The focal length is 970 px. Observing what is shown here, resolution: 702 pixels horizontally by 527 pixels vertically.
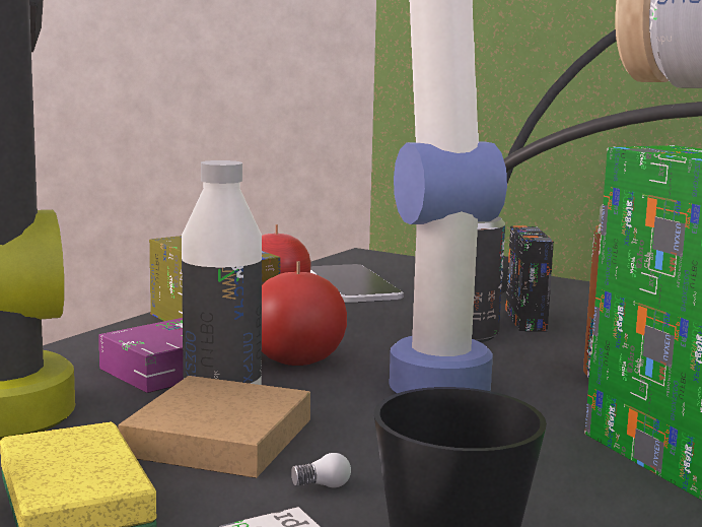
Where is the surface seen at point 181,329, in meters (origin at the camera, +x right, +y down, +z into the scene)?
(-0.139, 0.054, 0.792)

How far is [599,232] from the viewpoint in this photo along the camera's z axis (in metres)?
0.75

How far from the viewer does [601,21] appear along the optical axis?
1123mm

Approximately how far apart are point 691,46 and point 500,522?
234 mm

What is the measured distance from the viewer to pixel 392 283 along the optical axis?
109.0cm

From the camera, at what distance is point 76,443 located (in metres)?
0.57

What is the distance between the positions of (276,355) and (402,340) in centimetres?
10.3

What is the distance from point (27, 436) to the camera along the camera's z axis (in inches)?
22.94

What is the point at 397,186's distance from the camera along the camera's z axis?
729 mm

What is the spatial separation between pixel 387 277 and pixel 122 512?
2.095ft

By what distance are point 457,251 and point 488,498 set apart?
0.28 m

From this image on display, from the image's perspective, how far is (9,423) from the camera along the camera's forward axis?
2.082 feet

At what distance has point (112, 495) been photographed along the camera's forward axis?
0.51m

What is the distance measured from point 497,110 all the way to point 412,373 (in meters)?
0.58

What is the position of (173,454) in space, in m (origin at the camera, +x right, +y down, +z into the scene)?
(-0.111, 0.119, 0.605)

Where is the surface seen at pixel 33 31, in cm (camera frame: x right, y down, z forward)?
(-29.7, -21.7, 90.2)

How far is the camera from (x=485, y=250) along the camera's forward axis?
33.66 inches
